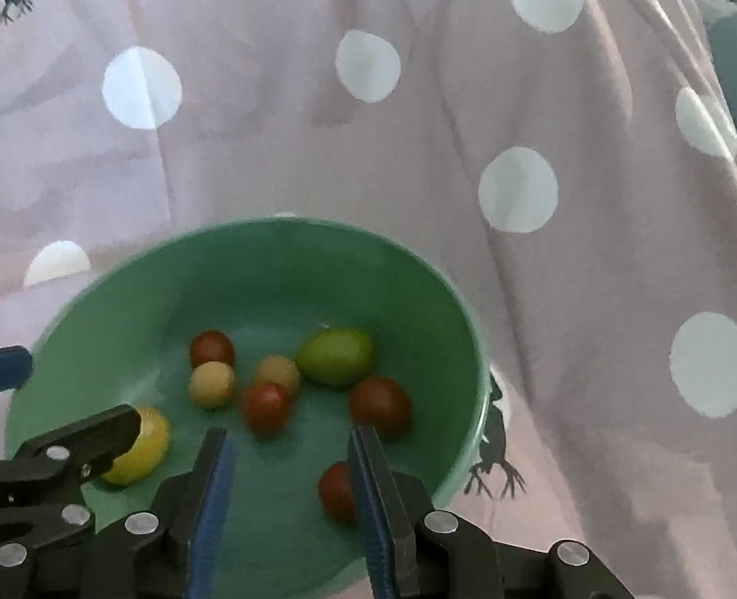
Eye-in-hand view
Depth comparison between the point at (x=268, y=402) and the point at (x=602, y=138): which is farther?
The point at (x=602, y=138).

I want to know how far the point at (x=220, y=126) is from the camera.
339mm.

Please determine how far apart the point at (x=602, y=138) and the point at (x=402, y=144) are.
170mm.

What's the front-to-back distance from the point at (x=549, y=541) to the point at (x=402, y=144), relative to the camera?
179mm.

